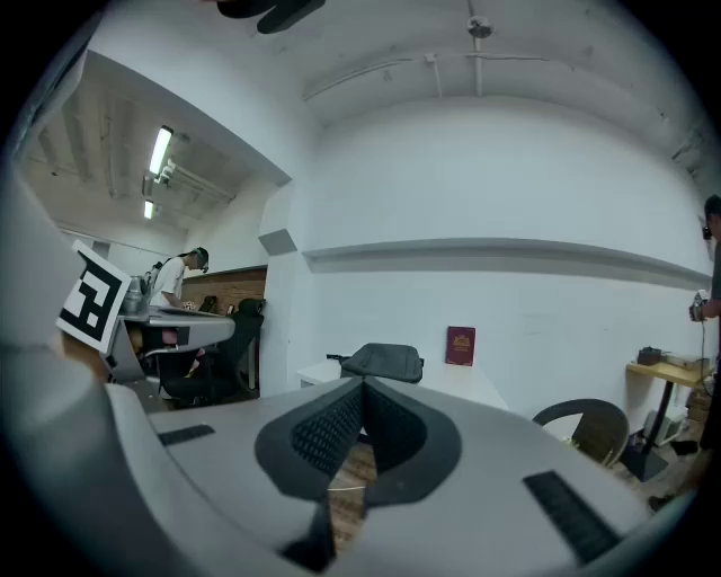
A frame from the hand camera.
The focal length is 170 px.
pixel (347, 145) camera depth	139.3 centimetres
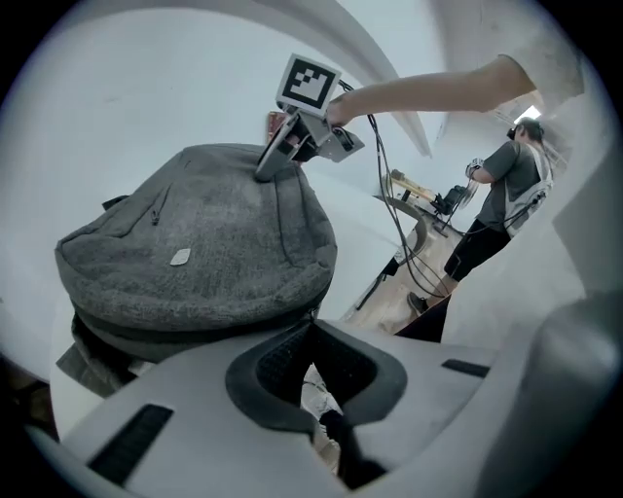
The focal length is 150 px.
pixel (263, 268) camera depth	14.8 centimetres
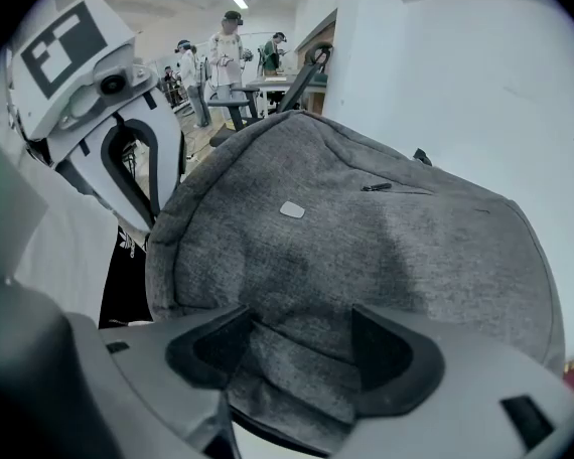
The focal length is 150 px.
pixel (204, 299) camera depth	10.7 centimetres
